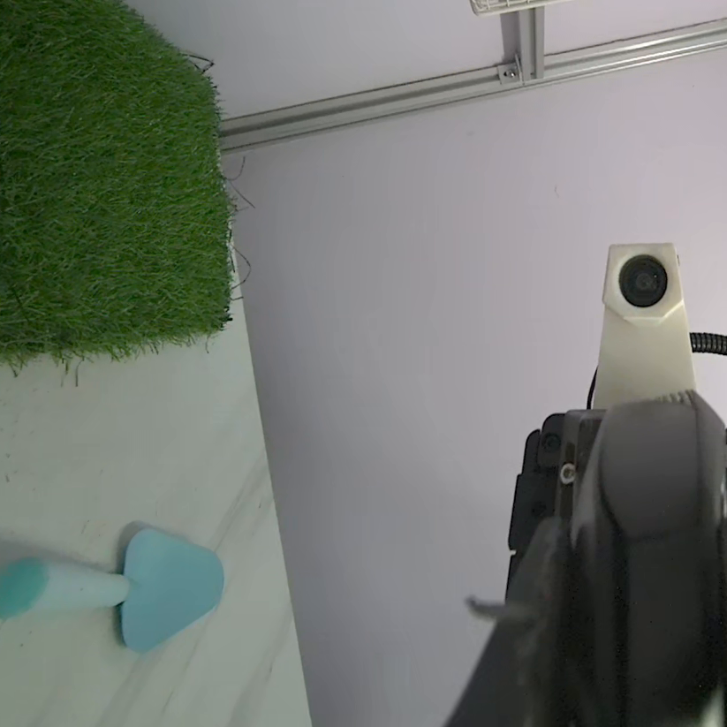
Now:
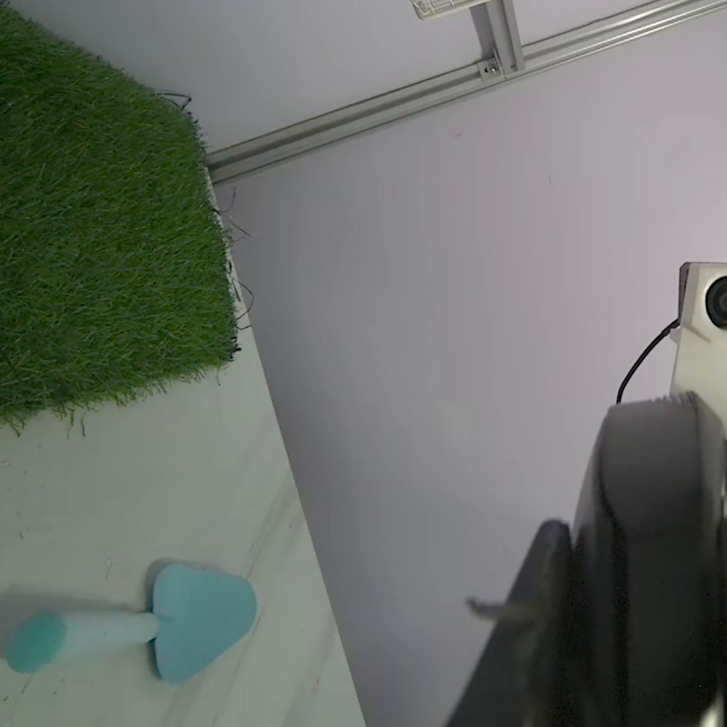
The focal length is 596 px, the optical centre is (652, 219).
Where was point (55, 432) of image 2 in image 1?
[50, 377]
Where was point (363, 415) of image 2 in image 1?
[343, 402]
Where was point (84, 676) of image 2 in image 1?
[51, 631]
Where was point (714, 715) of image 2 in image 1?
on the gripper
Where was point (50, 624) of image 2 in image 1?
[31, 572]
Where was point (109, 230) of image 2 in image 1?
[124, 182]
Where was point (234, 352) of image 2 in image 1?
[225, 321]
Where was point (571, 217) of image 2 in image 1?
[573, 228]
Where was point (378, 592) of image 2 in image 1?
[337, 585]
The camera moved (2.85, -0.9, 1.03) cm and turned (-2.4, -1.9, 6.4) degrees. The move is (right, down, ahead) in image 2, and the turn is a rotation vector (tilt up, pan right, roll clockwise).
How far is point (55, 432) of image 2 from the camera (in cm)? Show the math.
In image 1: (50, 377)
Lens distortion: small, but non-square pixels can throw off triangulation
Depth ~ 39.2 cm
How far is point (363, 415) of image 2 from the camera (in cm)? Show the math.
In image 1: (343, 402)
Lens distortion: small, but non-square pixels can throw off triangulation
Depth ~ 74.5 cm
